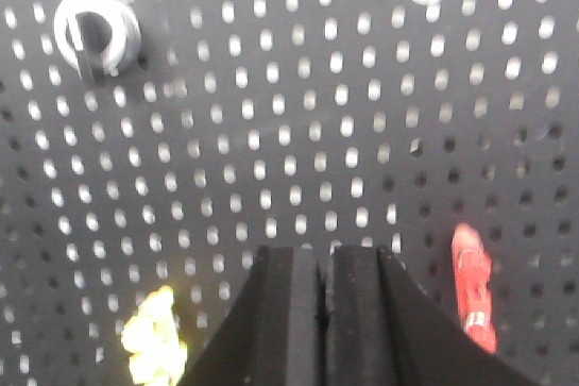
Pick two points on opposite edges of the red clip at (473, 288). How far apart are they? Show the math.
True size ≈ 1.3 cm
Opposite edges: (457, 290), (486, 287)
Size in pixels = √((486 − 457)² + (290 − 287)²) = 29 px
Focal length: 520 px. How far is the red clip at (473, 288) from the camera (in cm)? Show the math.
Distance = focal length × true size ÷ size in pixels = 520 × 1.3 ÷ 29 = 23.3 cm
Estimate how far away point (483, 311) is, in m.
0.231
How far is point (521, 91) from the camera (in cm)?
24.5
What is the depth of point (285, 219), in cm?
27.2
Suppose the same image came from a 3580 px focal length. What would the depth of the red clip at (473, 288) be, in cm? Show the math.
Distance = focal length × true size ÷ size in pixels = 3580 × 1.3 ÷ 29 = 160.5 cm
